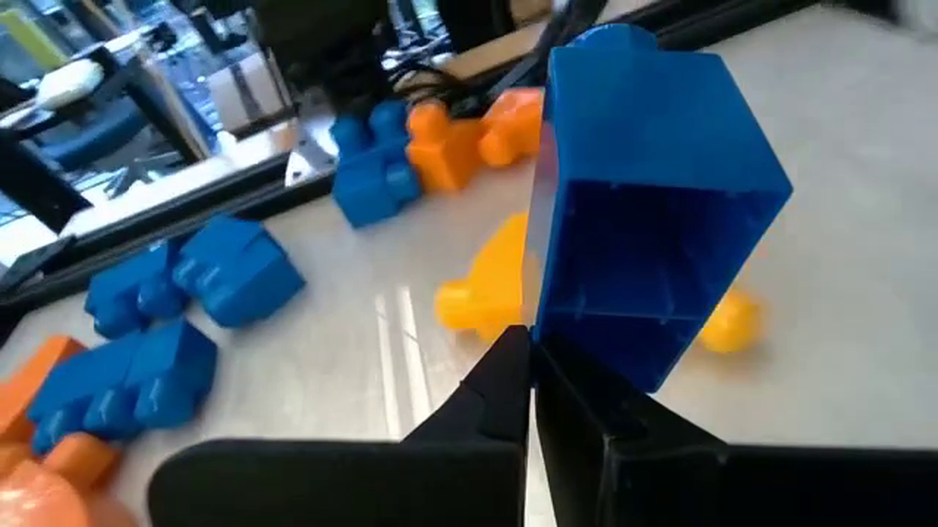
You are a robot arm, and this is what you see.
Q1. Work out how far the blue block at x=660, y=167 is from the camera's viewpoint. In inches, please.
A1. 2.8 in.

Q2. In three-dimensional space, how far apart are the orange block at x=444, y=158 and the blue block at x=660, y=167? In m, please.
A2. 0.260 m.

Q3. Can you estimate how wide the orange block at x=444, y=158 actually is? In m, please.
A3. 0.048 m.

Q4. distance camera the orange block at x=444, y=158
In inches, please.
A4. 12.6 in.

